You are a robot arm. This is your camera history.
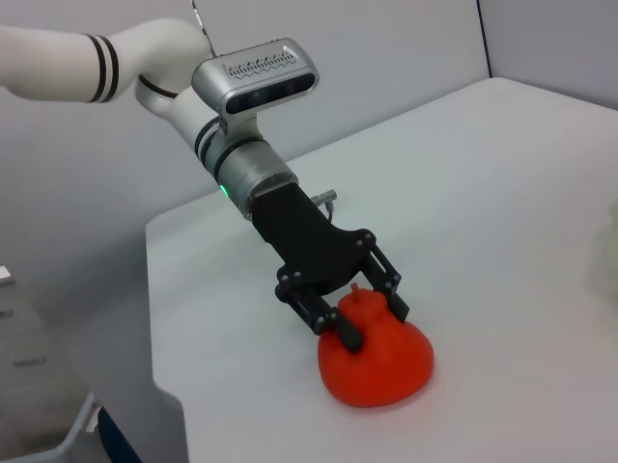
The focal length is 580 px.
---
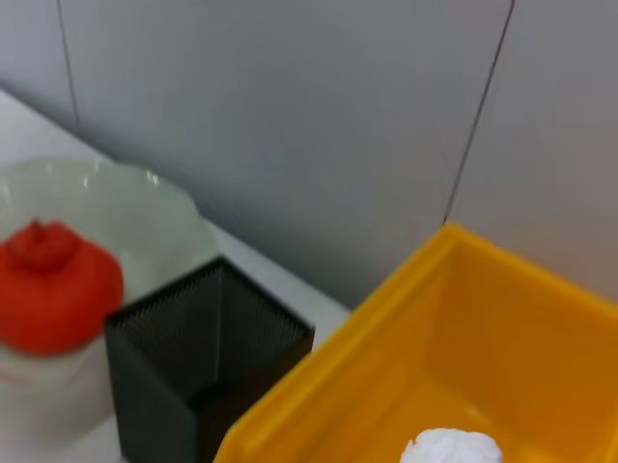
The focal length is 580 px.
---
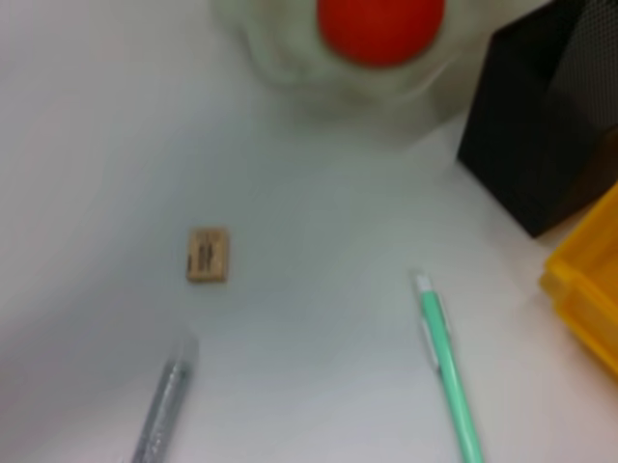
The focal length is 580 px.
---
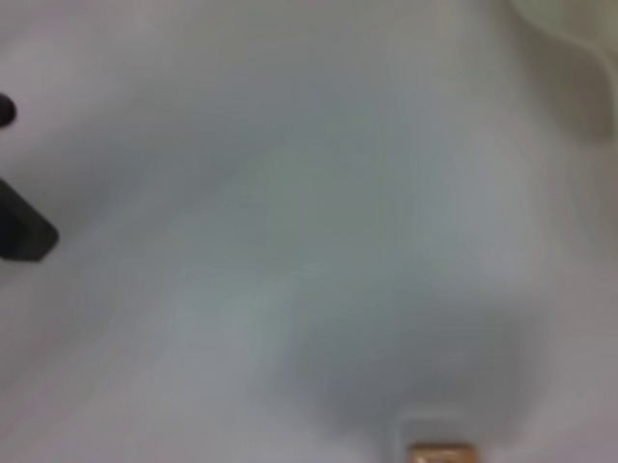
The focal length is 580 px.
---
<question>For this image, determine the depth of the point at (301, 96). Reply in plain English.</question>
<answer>0.231 m or so.</answer>
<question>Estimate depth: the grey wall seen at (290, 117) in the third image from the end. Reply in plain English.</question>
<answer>That's 0.434 m.</answer>
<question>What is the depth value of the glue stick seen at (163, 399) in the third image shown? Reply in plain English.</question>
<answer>The glue stick seen at (163, 399) in the third image shown sits about 0.314 m away.</answer>
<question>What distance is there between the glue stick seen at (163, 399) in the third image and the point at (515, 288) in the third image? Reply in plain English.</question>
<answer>Around 0.203 m.</answer>
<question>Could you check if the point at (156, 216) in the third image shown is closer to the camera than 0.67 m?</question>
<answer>Yep.</answer>
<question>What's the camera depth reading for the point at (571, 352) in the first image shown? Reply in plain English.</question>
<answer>0.417 m or so.</answer>
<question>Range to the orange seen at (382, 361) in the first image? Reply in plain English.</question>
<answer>It's about 0.415 m away.</answer>
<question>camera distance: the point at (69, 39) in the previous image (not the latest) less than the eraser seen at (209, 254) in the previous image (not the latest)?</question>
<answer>Nope.</answer>
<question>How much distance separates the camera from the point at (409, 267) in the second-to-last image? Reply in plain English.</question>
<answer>About 0.341 m.</answer>
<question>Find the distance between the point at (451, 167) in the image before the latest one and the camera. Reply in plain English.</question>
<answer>0.368 m or so.</answer>
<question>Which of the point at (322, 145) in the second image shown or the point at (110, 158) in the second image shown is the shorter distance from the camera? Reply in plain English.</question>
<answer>The point at (322, 145) in the second image shown sits closer.</answer>
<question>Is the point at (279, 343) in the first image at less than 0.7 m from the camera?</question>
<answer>Yep.</answer>
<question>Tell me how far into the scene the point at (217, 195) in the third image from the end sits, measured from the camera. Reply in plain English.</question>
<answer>The point at (217, 195) in the third image from the end sits about 0.530 m away.</answer>
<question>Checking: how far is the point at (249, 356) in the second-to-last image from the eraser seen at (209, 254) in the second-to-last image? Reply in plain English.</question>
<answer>My estimate is 0.063 m.</answer>
